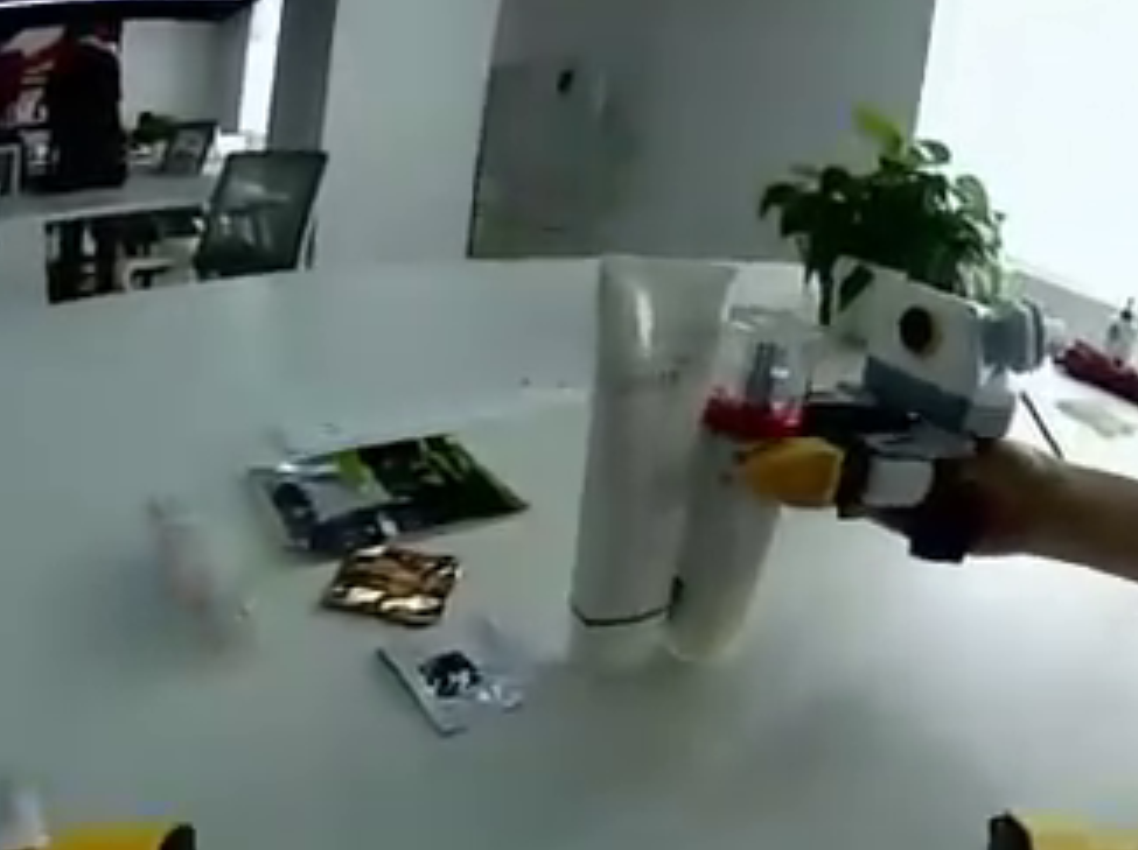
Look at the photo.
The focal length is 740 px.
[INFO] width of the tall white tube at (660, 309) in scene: 4 cm
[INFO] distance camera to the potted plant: 93 cm
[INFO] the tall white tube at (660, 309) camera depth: 26 cm
